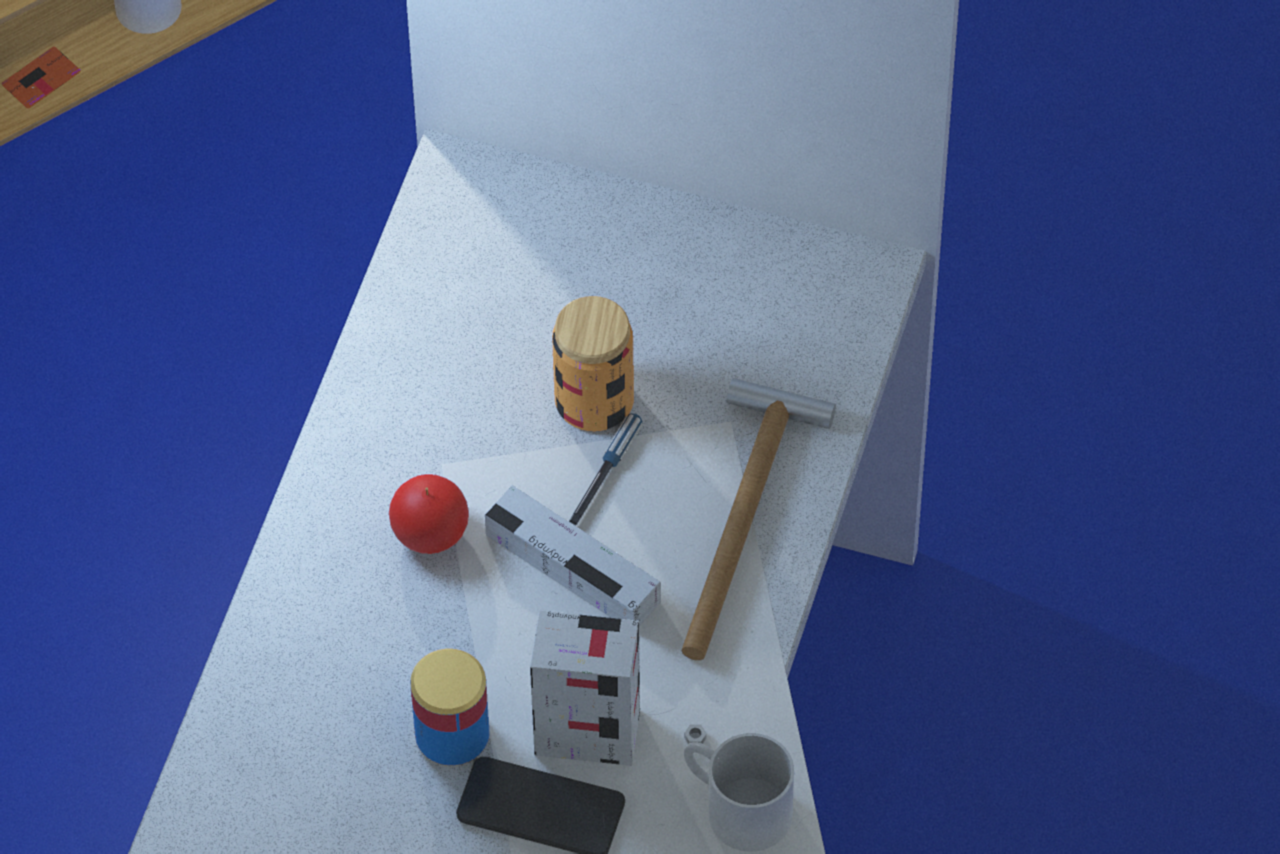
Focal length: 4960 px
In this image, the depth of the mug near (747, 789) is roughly 4.9 m.
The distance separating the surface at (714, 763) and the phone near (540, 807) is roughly 0.2 m.
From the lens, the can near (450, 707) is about 4.8 m away.
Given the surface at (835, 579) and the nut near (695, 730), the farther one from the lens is the surface at (835, 579).
